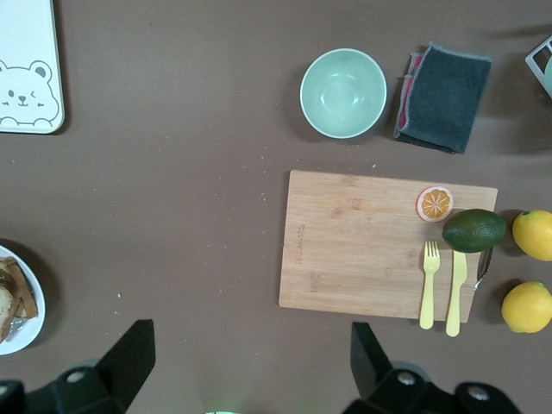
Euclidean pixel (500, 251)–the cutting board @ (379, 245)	20.5 centimeters.
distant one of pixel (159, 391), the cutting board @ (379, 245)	Pixel (159, 391).
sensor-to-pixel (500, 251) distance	55.0 centimeters.
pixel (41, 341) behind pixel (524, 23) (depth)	15.8 centimeters.
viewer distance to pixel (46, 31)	50.7 centimeters.
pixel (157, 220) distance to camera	56.8 centimeters.
